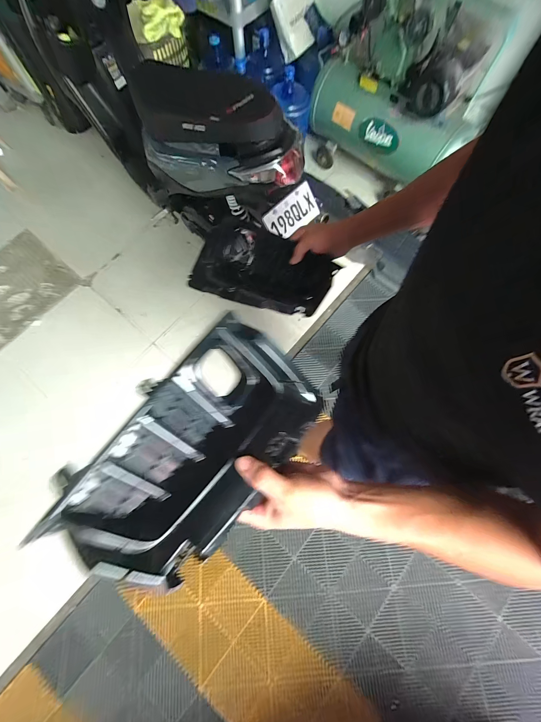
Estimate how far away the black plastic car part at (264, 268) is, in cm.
54.3
